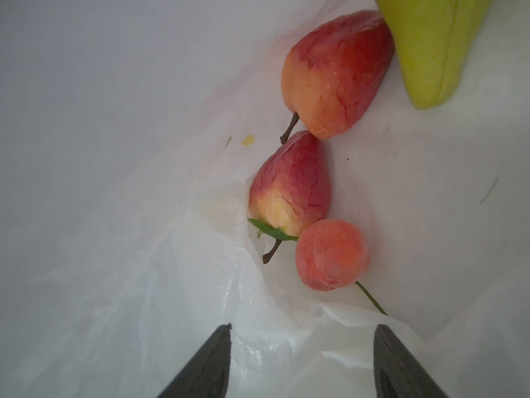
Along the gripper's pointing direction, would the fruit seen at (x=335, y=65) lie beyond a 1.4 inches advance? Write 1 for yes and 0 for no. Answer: 1
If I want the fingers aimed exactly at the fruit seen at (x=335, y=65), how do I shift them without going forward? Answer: 1.2 inches to the right and 3.6 inches up.
